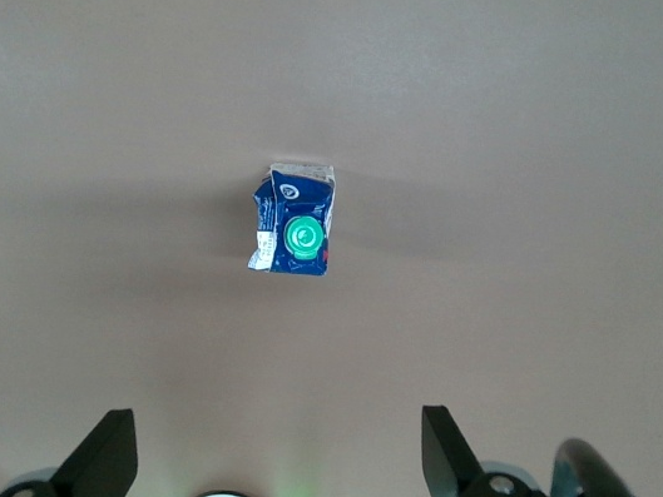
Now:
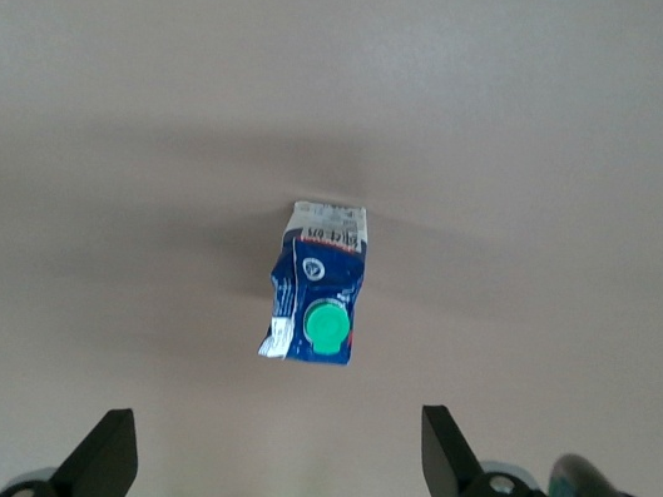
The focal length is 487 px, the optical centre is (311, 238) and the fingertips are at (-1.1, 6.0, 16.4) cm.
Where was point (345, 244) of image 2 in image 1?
[315, 177]
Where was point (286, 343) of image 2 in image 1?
[270, 255]
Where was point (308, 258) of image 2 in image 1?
[285, 184]
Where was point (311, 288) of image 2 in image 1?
[289, 204]
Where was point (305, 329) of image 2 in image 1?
[285, 241]
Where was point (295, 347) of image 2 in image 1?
[278, 260]
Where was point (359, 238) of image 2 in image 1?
[327, 177]
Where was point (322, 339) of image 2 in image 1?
[301, 247]
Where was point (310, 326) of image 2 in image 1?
[290, 236]
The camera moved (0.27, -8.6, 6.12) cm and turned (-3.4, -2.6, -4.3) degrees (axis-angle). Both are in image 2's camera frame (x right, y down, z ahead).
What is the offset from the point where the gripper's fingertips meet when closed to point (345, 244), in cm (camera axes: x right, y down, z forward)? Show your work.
Match in image 1: (315, 177)
Lens distortion: small
With the camera's turn undone = (315, 177) rotated by (3.4, 2.6, 4.3) degrees = (343, 149)
Shift in y = 149 - 244 = -95 px
Pixels from centre = 149 - 238 = -89 px
Depth = (focal length * move down - pixels from centre * move ahead) / shift = (487 * (-8.6) - (-89) * 6.12) / (-95) = (-4188.2 - (-544.68)) / (-95) = -3643.52 / (-95) = 38.4 cm
Right of the camera = (x - centre x) * depth / focal length = (345 - 311) * 38.4 / 487 = 2.7 cm
Down from the camera = (y - centre y) * depth / focal length = (244 - 238) * 38.4 / 487 = 0.5 cm
From the fingertips = (right, down, depth) - fingertips = (2.7, 0.5, 38.4) - (-1.1, 6.0, 16.4) = (3.8, -5.5, 22.0) cm
Would the fingertips close on that exact spot? no
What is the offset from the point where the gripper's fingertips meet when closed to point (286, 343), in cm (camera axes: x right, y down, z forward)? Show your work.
Match in image 1: (270, 255)
Lens distortion: small
With the camera's turn undone = (270, 255) rotated by (3.4, 2.6, 4.3) degrees = (292, 224)
Shift in y = 224 - 343 = -119 px
Pixels from centre = 224 - 238 = -14 px
Depth = (focal length * move down - pixels from centre * move ahead) / shift = (487 * (-8.6) - (-14) * 6.12) / (-119) = (-4188.2 - (-85.68)) / (-119) = -4102.52 / (-119) = 34.5 cm
Right of the camera = (x - centre x) * depth / focal length = (286 - 311) * 34.5 / 487 = -1.8 cm
Down from the camera = (y - centre y) * depth / focal length = (343 - 238) * 34.5 / 487 = 7.4 cm
From the fingertips = (right, down, depth) - fingertips = (-1.8, 7.4, 34.5) - (-1.1, 6.0, 16.4) = (-0.7, 1.4, 18.1) cm
Would the fingertips close on that exact spot? no
